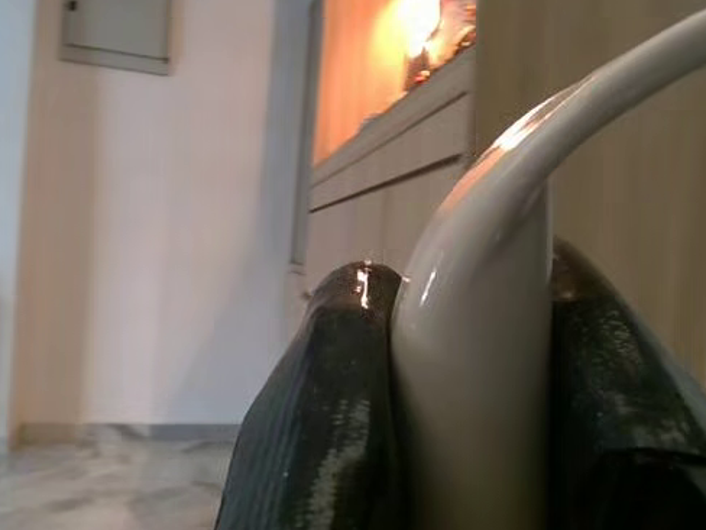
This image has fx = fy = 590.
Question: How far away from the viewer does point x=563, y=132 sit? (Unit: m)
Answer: 0.067m

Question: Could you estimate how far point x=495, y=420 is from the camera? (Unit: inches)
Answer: 2.6in

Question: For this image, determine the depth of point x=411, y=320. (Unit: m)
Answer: 0.066m

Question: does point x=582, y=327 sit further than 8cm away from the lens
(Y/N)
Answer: N

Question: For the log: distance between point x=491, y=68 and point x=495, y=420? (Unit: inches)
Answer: 32.7in

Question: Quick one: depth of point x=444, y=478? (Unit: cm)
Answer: 6.7cm

